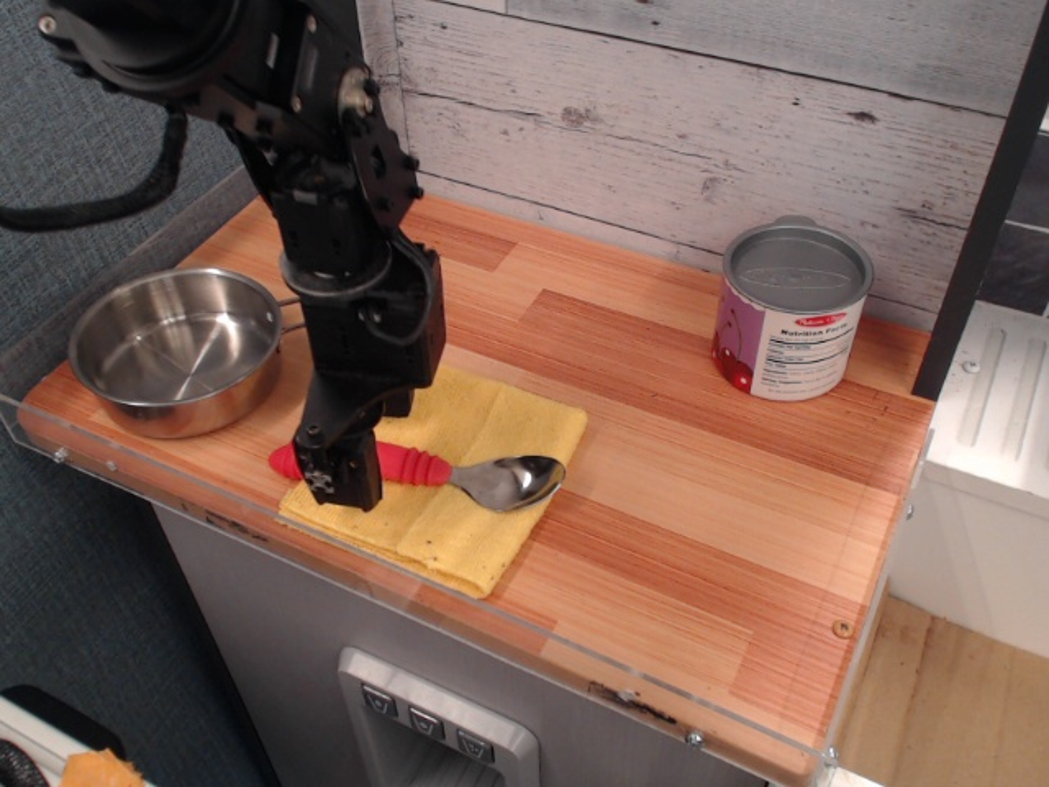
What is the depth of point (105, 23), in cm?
21.9
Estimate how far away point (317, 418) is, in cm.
36.5
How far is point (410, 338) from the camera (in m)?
0.361
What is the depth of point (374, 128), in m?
0.315
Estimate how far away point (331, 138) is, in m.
0.298
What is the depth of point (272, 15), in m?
0.263
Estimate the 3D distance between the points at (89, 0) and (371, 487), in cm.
22.6
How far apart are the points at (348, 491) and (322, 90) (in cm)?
17.9
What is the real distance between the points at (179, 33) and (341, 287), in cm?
13.4
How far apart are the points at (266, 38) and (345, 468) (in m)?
0.172
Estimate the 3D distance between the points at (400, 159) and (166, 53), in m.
0.123
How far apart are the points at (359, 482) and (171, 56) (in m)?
0.199
